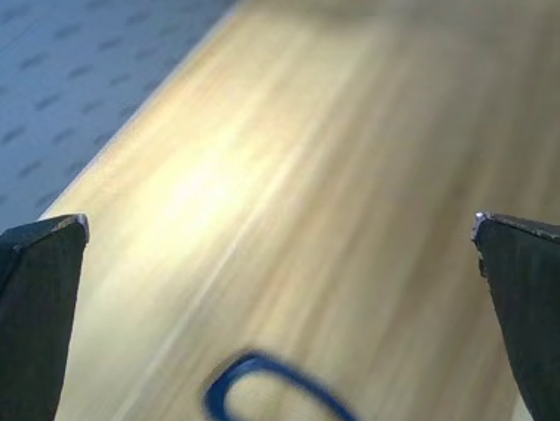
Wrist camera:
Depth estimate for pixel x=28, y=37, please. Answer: 23.5 cm
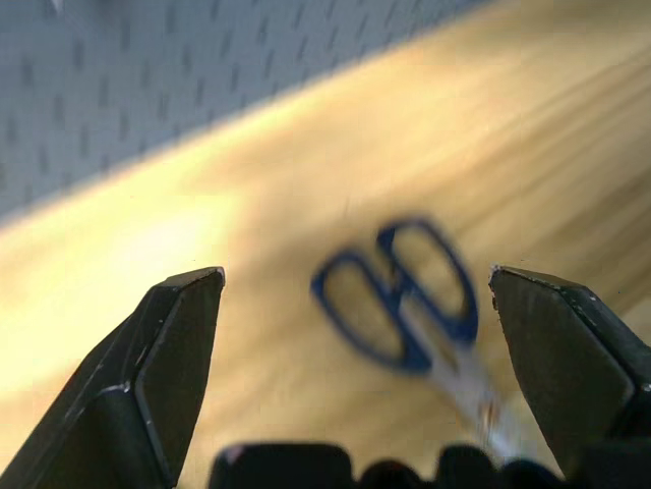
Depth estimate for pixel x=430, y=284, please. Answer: 22.4 cm
